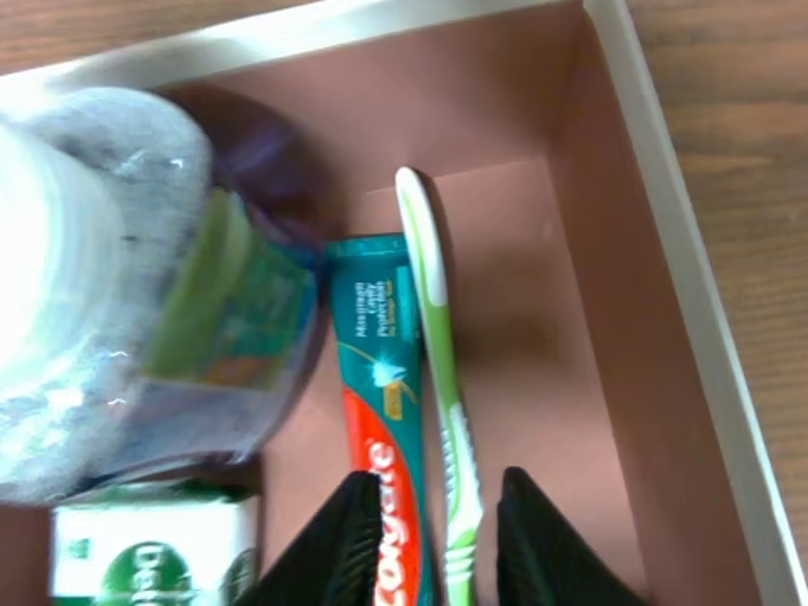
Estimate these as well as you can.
Cropping away the half of the image without the box at (154, 537), which half would be kept, left or right?
Options: right | left

left

With pixel columns counted from the left edge, is the box at (154, 537)'s column minus the centre column negative or positive?
Options: negative | positive

negative

